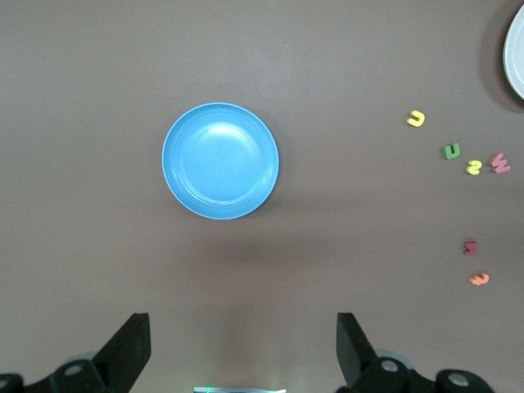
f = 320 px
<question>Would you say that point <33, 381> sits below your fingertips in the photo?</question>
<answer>yes</answer>
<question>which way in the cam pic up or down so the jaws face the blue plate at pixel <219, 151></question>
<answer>up</answer>
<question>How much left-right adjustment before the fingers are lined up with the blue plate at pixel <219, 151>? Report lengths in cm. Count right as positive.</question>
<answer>-6.9</answer>
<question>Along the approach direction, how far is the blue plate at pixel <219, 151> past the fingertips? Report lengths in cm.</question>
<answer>39.3</answer>
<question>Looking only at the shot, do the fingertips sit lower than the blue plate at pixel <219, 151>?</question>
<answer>yes</answer>
